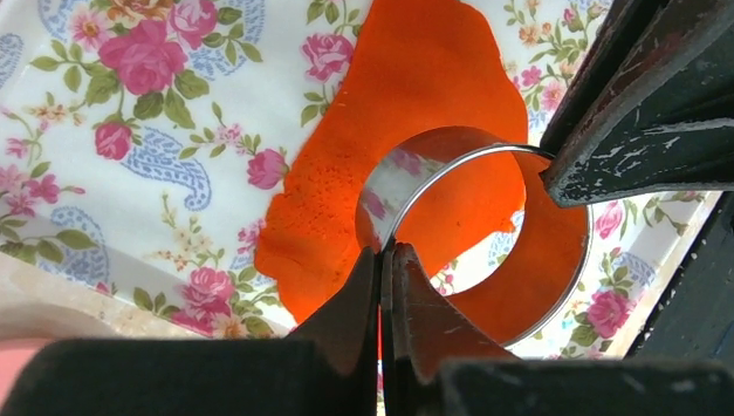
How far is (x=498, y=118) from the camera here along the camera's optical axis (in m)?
0.223

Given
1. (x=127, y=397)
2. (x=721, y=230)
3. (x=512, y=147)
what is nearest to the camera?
(x=127, y=397)

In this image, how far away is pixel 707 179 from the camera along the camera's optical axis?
0.119 metres

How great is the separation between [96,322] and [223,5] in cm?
12.8

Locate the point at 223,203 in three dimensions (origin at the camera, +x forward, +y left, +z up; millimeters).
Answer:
(197, 55, 2)

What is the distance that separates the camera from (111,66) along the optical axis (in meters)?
0.173

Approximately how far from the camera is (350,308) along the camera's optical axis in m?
0.098

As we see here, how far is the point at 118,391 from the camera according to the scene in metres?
0.033

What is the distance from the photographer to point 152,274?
19.5 cm

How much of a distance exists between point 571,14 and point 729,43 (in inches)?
5.79

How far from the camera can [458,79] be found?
0.212 m

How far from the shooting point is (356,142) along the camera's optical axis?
0.204 m

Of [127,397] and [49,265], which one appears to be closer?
[127,397]

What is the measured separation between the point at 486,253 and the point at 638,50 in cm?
15.1

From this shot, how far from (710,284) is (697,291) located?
0.010 metres

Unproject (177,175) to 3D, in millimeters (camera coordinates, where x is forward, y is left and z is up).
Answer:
(190, 70, 12)

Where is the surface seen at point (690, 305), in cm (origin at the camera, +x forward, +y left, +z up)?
(30.2, -19.9, -6.0)

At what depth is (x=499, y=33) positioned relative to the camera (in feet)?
0.701

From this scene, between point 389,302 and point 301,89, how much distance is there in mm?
116

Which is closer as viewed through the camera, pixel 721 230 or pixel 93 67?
pixel 93 67

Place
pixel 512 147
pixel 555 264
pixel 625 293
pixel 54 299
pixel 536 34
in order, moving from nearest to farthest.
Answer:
pixel 512 147
pixel 555 264
pixel 54 299
pixel 536 34
pixel 625 293

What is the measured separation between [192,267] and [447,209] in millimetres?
110
